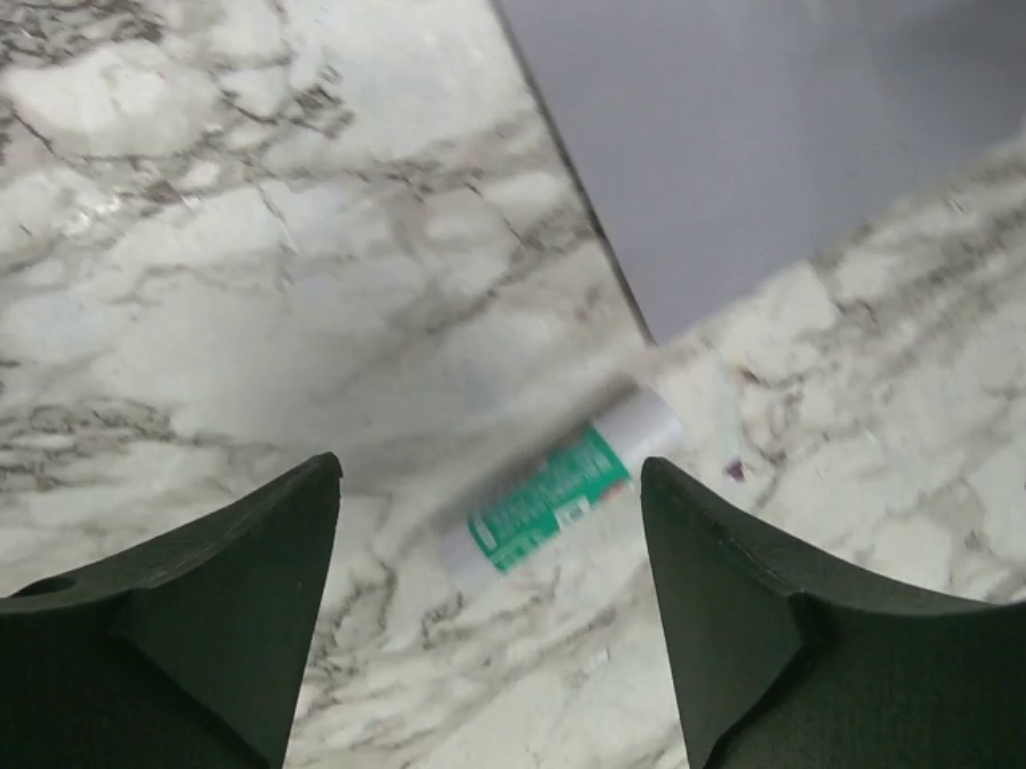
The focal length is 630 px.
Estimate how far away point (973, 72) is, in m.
0.189
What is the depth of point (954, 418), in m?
0.241
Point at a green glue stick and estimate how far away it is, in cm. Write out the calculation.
Location: (585, 468)
Edges: (448, 571), (669, 407)
Span in pixels = √((669 − 448)² + (571 − 407)²) = 275 px
Actual span ≈ 8.3 cm
Distance = focal length × actual span ÷ span in pixels = 630 × 8.3 ÷ 275 = 19.0 cm
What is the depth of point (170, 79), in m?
0.138
